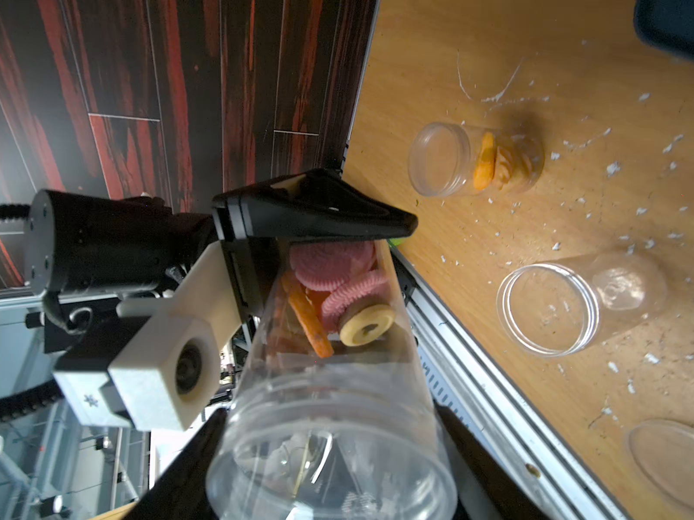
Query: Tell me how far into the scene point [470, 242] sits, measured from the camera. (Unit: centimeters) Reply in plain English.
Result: Looking through the camera, point [470, 242] is about 40.6 centimeters away.
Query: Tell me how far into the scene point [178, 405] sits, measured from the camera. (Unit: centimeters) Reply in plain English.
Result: Looking through the camera, point [178, 405] is about 9.8 centimeters away.
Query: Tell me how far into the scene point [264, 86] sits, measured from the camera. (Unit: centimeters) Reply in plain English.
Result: Looking through the camera, point [264, 86] is about 58.9 centimeters away.
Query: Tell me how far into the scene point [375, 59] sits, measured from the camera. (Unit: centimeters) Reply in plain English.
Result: Looking through the camera, point [375, 59] is about 54.4 centimeters away.
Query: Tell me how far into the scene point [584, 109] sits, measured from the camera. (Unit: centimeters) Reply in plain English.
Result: Looking through the camera, point [584, 109] is about 28.6 centimeters away.
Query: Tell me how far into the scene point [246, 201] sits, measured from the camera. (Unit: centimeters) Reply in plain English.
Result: Looking through the camera, point [246, 201] is about 13.7 centimeters away.
